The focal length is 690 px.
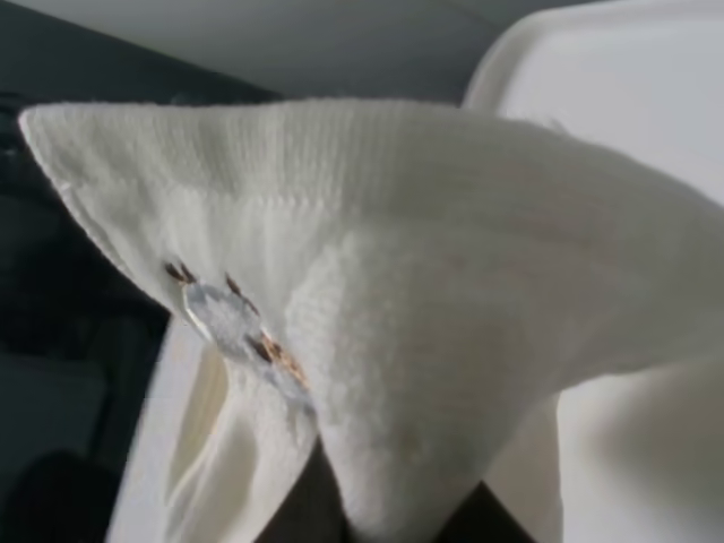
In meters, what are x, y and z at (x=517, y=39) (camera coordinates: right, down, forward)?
(0.077, -0.119, 0.351)

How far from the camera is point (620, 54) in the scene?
11.57 inches

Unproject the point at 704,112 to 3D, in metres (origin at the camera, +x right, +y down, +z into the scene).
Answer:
(0.123, -0.058, 0.251)

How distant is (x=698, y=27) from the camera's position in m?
0.264

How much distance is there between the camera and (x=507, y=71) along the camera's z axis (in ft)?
1.165

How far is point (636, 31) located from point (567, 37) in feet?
0.131

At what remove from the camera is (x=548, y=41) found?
13.23 inches

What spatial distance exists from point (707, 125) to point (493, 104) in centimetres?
12.7

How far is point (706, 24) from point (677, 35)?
12 millimetres

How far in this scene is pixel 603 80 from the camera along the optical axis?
0.978ft

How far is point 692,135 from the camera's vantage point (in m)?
0.253

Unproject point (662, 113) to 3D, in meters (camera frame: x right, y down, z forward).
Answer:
(0.114, -0.062, 0.267)

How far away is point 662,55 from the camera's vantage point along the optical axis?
275 mm

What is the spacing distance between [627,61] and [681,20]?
0.083ft

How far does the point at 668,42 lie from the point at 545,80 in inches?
2.54

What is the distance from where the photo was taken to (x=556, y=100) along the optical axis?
32.0 cm

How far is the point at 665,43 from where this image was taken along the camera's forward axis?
0.275 m
